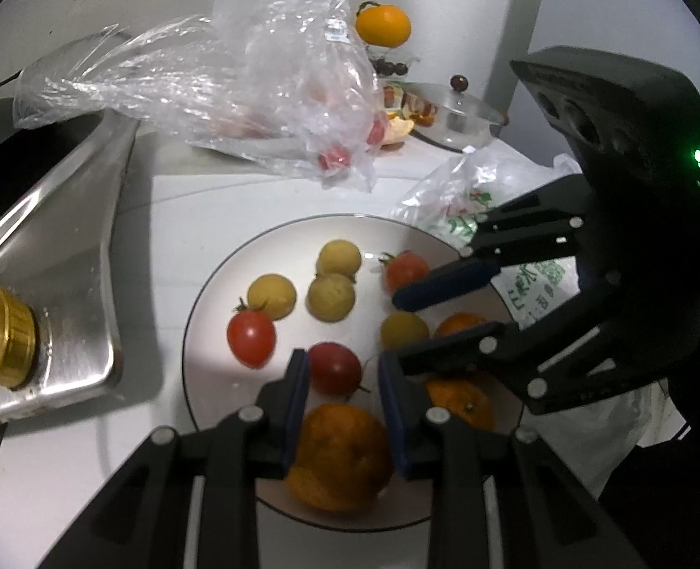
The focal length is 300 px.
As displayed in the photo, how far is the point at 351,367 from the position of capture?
0.416 ft

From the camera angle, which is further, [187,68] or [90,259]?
[187,68]

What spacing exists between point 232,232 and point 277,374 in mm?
124

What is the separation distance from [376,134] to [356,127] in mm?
47

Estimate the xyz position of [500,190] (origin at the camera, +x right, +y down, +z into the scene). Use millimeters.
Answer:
(137, -85, 234)

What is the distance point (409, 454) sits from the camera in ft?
0.22

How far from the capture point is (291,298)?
0.16 metres

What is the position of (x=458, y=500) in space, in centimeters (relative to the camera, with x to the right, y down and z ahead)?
(2.4, 4.6, 4.8)

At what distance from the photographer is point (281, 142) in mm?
252

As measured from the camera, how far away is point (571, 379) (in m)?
0.07

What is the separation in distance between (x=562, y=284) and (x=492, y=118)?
28.3cm

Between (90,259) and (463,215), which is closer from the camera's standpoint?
(90,259)

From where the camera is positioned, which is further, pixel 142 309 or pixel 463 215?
pixel 463 215

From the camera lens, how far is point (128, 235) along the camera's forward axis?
196mm

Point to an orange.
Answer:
(384, 24)

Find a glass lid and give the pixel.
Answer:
(453, 113)

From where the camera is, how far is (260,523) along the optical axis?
100 millimetres

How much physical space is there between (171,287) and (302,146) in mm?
173

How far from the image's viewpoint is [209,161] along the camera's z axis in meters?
0.28
